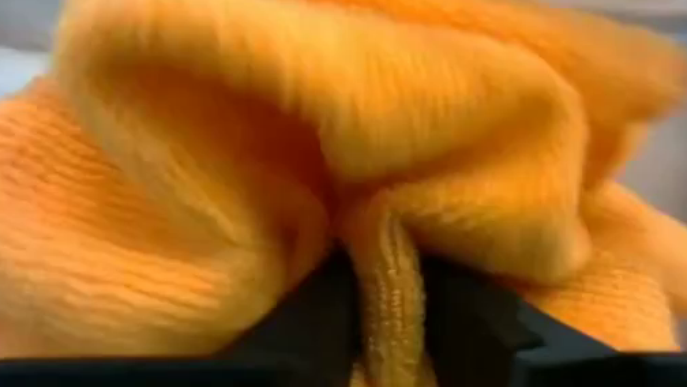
1. what is distance of pixel (455, 235) to the camera
Answer in millimetres. Reply in plain English.
It's about 84 mm away.
2. Estimate how far from the lens pixel (390, 87) is. Answer in millimetres. Reply in plain English.
Approximately 83 mm.
3. So is pixel (363, 51) further from the camera than 200 mm, would you say? Yes or no?
No.
4. Quick one: pixel (548, 323) or pixel (142, 222), which is farther out from the camera? Reply in plain English.
I'd go with pixel (142, 222).
5. How far off is pixel (455, 235) from pixel (363, 51), in millimetres? Reply in plain English.
It's about 39 mm.
6. Depth of pixel (164, 243) from the viewer, in millimetres? Reply in plain English.
Roughly 88 mm.
